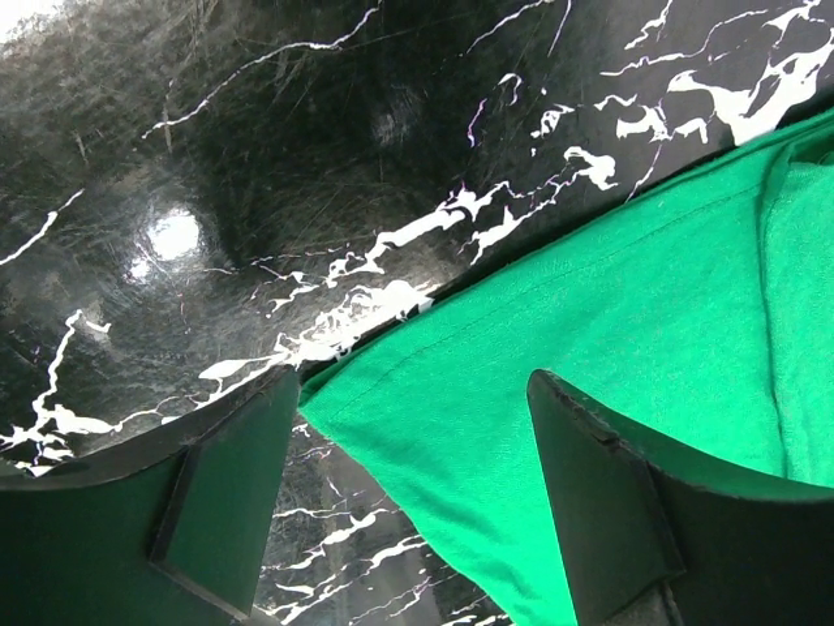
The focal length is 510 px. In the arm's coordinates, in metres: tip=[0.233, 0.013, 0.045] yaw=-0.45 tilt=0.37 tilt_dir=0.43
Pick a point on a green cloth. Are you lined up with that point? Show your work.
Green cloth: pixel (684, 307)
Going straight down, the gripper lands at: (387, 315)
Error right in the image ≈ 0.124 m
Error up in the image ≈ -0.011 m
Image right, in the arm's axes = (cos(yaw), sin(yaw)) = (cos(-0.45), sin(-0.45)) = (0.900, -0.435)
Image up, in the arm's axes = (-sin(yaw), cos(yaw)) = (0.435, 0.900)
Move = error right × image right + error up × image up = 0.124 × (0.900, -0.435) + (-0.011) × (0.435, 0.900) = (0.107, -0.064) m
New position = tip + move = (0.233, 0.013) + (0.107, -0.064) = (0.340, -0.051) m
Length of the move = √(0.107² + (-0.064)²) = 0.125 m
Lined up (within 0.02 m)? 0.125 ≥ 0.02, so no
